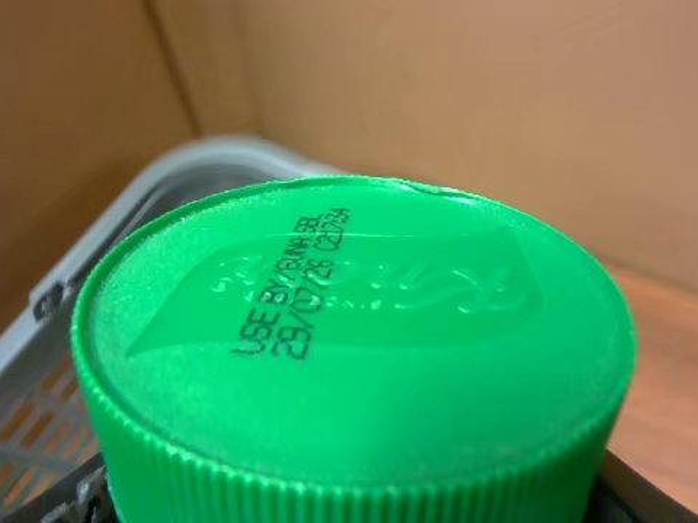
Query: Report the depth value at the spot at pixel (329, 41). [inches] Round it. Digits only.
Result: 21
Query: Give the depth of the spot at pixel (282, 66) relative to the camera. [inches] Round it. Digits only.
Result: 23
Query: Which has the lower depth value, the spot at pixel (690, 400) or the spot at pixel (384, 236)?
Result: spot at pixel (384, 236)
Query: I want to know how far the spot at pixel (655, 217) is from the camera. [inches] Round it. Digits only.
Result: 21
Query: Distance between the spot at pixel (639, 333) and the spot at pixel (644, 93) please
[inches] Round it. Digits only.
Result: 12
Query: What's the camera depth reading for the spot at pixel (639, 333) in inches? Round it. Digits only.
Result: 22
Query: Using depth, how far is the spot at pixel (690, 400) from the spot at pixel (655, 217) in inches? Round it. Digits only.
Result: 8
Query: i need the depth for the spot at pixel (644, 93)
[inches] Round it. Digits only.
Result: 16
